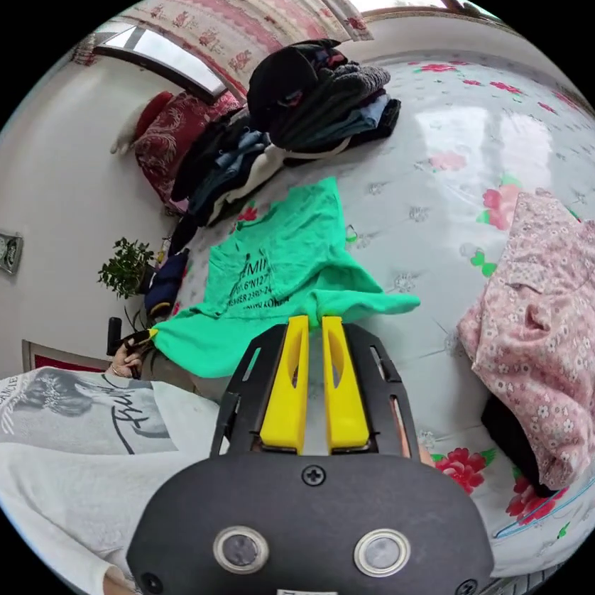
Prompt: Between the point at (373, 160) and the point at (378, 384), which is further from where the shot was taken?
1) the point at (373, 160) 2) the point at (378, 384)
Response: 1)

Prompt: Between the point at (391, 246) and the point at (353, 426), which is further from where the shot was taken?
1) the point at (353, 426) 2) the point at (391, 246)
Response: 2)

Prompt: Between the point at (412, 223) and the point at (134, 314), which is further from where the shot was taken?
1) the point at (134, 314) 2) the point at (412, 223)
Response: 1)

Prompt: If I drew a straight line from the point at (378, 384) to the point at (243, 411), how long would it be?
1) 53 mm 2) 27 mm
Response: 1)

